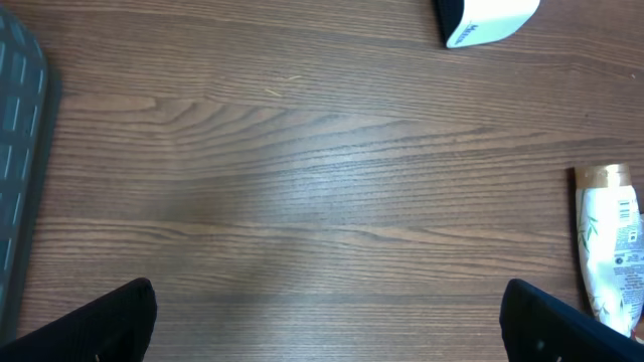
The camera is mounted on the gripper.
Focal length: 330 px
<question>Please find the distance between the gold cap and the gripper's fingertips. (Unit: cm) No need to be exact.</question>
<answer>About 41 cm.</answer>
